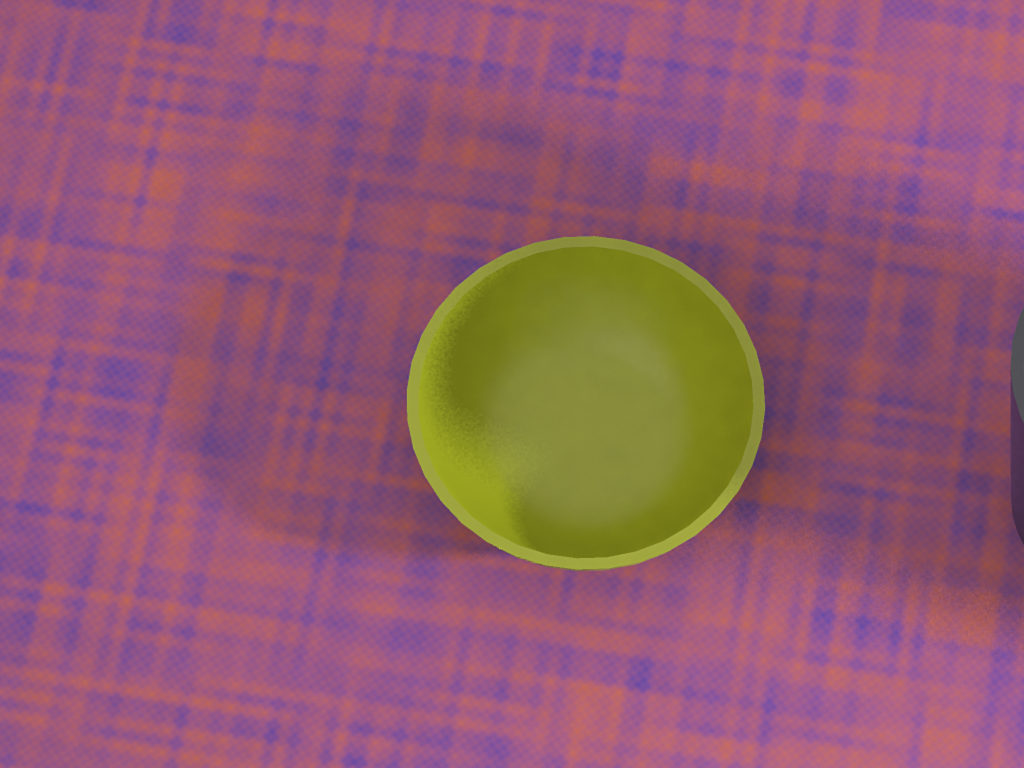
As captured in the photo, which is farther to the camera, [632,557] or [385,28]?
[385,28]

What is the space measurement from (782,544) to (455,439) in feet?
0.298

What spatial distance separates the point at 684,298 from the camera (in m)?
0.916

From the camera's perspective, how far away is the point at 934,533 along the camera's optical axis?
91.5 centimetres

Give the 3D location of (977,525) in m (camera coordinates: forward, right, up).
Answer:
(0.916, 0.123, -0.038)

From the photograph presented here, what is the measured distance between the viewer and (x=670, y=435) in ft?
3.026

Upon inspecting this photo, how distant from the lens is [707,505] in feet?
2.935

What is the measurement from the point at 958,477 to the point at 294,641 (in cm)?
18.2

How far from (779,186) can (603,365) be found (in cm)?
7.4

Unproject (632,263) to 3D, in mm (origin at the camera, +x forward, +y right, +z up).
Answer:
(916, 32, 32)

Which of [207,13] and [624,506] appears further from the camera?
[207,13]

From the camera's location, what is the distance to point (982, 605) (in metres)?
0.908

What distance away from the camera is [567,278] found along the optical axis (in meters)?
0.923

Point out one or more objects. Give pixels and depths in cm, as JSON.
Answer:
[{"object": "bowl", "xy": [585, 403], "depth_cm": 92.6}]

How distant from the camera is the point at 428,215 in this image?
0.952m

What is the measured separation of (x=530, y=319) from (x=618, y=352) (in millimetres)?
26

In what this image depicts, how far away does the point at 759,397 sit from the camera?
897 mm
